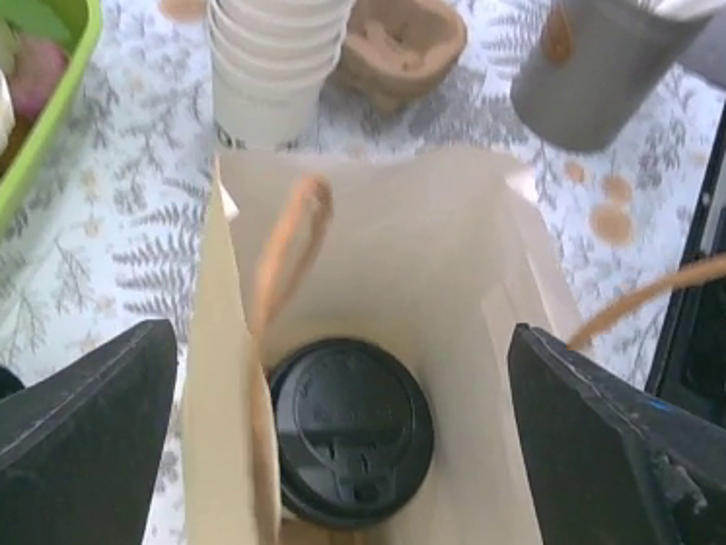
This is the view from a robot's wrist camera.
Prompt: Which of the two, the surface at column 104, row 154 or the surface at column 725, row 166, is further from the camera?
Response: the surface at column 725, row 166

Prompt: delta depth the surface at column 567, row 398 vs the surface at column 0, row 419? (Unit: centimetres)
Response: about 2.1 cm

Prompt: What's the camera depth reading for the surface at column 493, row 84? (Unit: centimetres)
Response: about 68.1 cm

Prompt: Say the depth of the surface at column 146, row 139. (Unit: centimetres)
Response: about 56.8 cm

